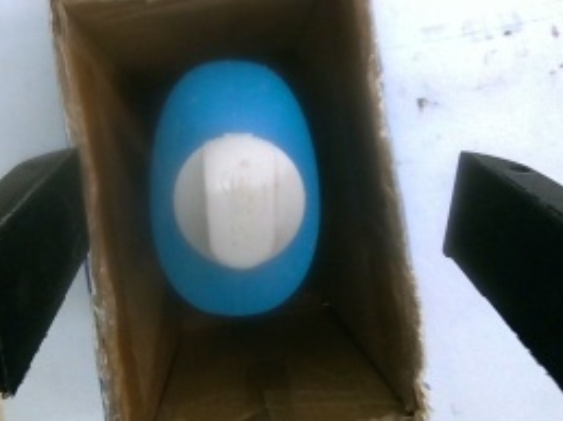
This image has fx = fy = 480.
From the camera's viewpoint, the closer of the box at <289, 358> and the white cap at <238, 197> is the white cap.
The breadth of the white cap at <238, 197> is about 3.2 cm.
